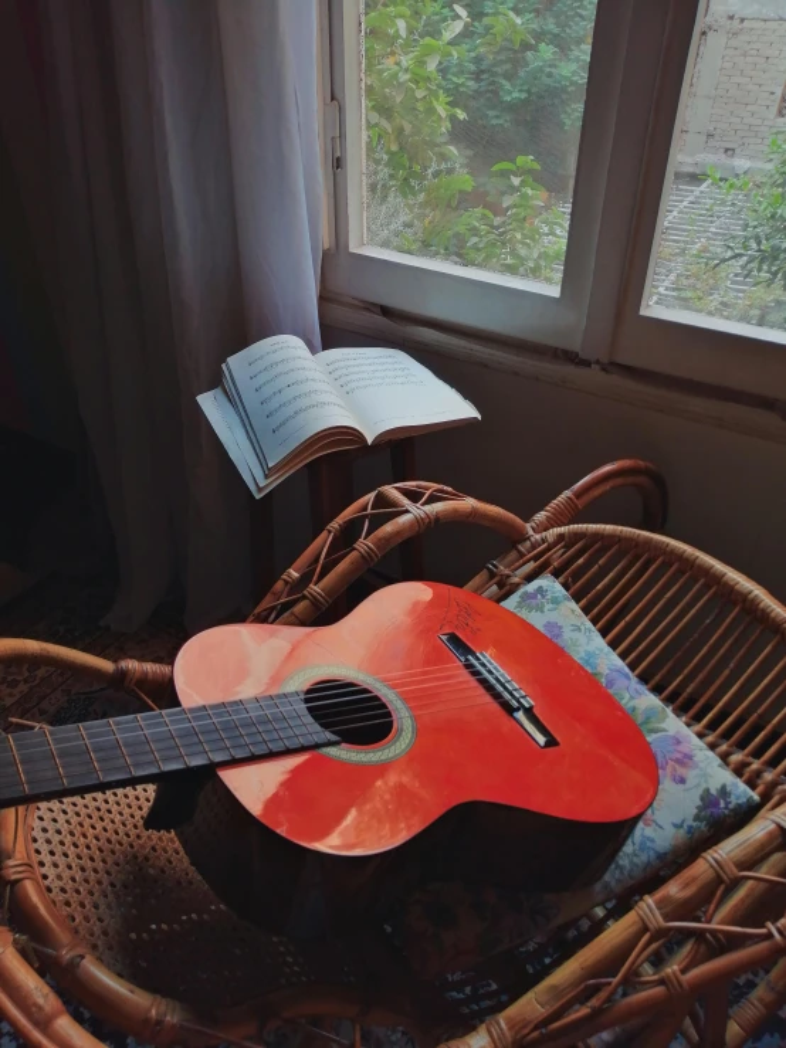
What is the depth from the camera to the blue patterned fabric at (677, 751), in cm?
77.9
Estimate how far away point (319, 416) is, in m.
1.12
